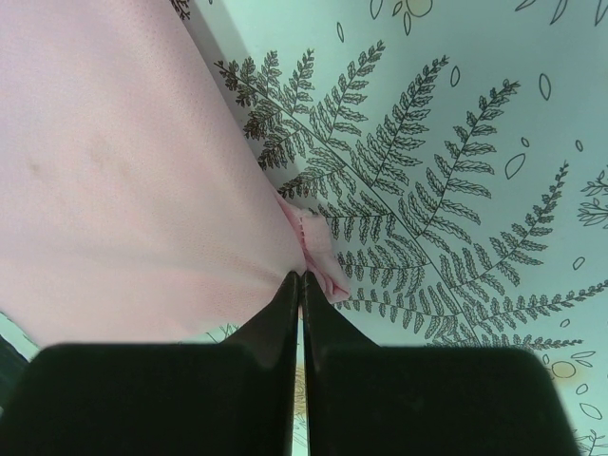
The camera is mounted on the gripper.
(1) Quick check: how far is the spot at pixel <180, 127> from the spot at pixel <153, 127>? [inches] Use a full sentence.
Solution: Taking depth into account, the spot at pixel <180, 127> and the spot at pixel <153, 127> are 0.4 inches apart.
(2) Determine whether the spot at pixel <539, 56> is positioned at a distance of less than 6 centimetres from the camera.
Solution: No.
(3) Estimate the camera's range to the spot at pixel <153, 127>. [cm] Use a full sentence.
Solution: The estimated depth of the spot at pixel <153, 127> from the camera is 12.5 centimetres.
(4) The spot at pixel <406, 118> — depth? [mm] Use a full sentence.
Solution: The spot at pixel <406, 118> lies at roughly 113 millimetres from the camera.
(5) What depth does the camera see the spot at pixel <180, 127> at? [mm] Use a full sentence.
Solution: The camera sees the spot at pixel <180, 127> at a depth of 122 millimetres.
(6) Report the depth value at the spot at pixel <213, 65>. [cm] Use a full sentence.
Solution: The distance from the camera to the spot at pixel <213, 65> is 12.3 centimetres.
